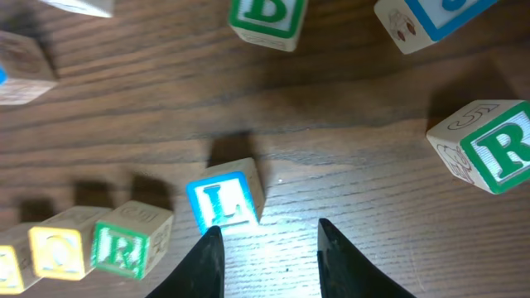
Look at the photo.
(1) Q: how far are the fingertips from the blue-lettered cube located at column 225, row 194?
Solution: Approx. 0.039 m
